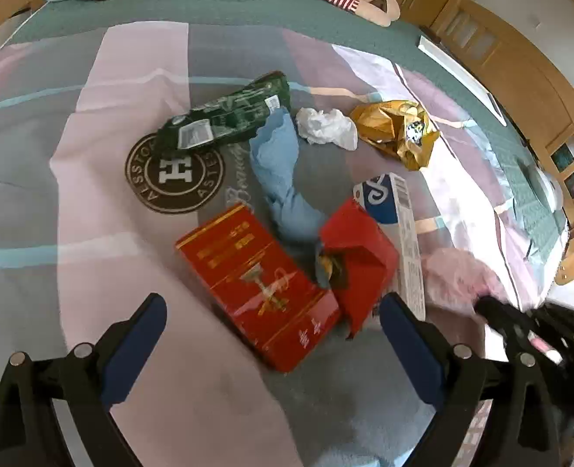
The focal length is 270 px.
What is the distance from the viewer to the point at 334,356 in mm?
173

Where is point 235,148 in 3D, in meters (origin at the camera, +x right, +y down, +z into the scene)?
(-0.044, -0.074, 0.223)

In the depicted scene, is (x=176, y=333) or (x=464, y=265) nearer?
(x=176, y=333)

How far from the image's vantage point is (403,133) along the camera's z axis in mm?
253

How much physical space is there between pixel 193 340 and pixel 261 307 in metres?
0.05

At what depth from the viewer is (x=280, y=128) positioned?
0.601 feet

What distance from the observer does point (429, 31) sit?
1.10 m

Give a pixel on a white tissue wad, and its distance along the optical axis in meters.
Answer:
(327, 126), 0.244 meters

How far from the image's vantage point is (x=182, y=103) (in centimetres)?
22.4

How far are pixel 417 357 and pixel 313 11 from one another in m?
0.77

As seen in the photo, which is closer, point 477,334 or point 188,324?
point 188,324

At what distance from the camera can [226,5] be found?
38.9 centimetres

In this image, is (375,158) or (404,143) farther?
(375,158)

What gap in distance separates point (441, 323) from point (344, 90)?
31.7cm

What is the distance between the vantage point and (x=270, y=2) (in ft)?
1.54

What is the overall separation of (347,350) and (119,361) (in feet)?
0.51

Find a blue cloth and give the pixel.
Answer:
(283,177)

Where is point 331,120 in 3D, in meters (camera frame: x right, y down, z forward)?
(0.045, -0.111, 0.246)

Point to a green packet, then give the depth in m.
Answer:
[226, 118], 0.188 m

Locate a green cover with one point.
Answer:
(152, 8)

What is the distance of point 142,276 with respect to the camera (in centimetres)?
15.0

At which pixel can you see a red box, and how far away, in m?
(259, 285), 0.154 m

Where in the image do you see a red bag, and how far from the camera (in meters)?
[364, 255], 0.164 meters
